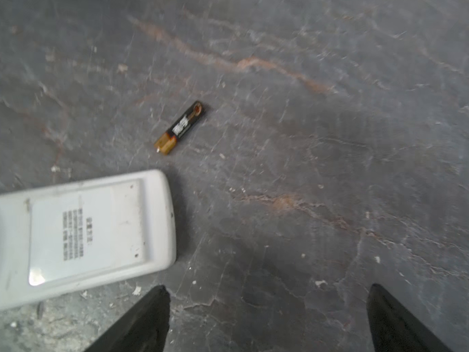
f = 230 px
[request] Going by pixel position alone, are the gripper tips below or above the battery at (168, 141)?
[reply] below
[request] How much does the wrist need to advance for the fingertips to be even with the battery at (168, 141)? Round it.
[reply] 3 in
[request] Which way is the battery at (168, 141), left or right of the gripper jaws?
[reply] left
